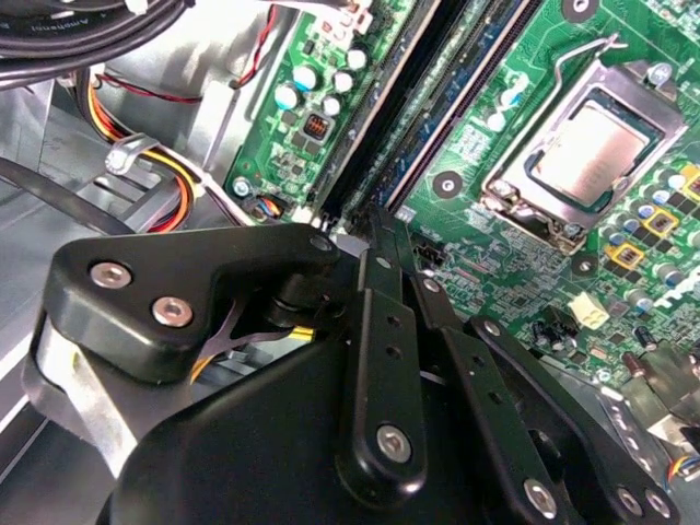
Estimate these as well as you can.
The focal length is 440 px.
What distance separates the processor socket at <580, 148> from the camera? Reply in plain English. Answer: Looking through the camera, the processor socket at <580, 148> is about 0.162 meters away.
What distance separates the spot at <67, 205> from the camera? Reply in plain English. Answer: Looking through the camera, the spot at <67, 205> is about 0.118 meters away.
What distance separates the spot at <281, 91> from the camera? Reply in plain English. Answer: Looking through the camera, the spot at <281, 91> is about 0.156 meters away.
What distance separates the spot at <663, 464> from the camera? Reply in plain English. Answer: Looking through the camera, the spot at <663, 464> is about 0.203 meters away.
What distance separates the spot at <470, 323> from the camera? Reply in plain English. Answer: Looking through the camera, the spot at <470, 323> is about 0.121 meters away.
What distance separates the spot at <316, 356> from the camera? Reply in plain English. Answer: Looking through the camera, the spot at <316, 356> is about 0.084 meters away.
